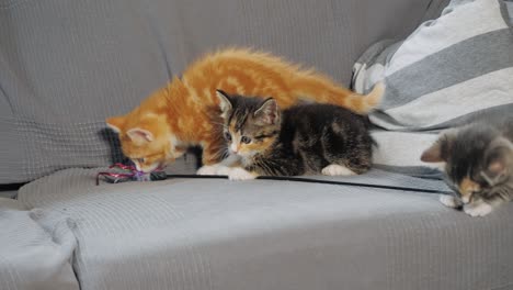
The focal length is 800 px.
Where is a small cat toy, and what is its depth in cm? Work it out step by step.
Location: (128, 175)
Opposite edges: (97, 175), (167, 176)
Apparent span = √((167 − 97)² + (176 − 175)²) = 70 px
True span ≈ 8.5 cm
Depth = focal length × true span / apparent span = 800 × 8.5 / 70 = 97.1 cm
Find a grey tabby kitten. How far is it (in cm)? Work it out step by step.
Location: (293, 138)
Opposite edges: (224, 130), (371, 148)
Apparent span = √((371 − 224)² + (148 − 130)²) = 148 px
True span ≈ 17.9 cm
Depth = focal length × true span / apparent span = 800 × 17.9 / 148 = 96.8 cm
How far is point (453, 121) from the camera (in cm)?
92.9
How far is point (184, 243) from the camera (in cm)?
75.8
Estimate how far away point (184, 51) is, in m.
1.018
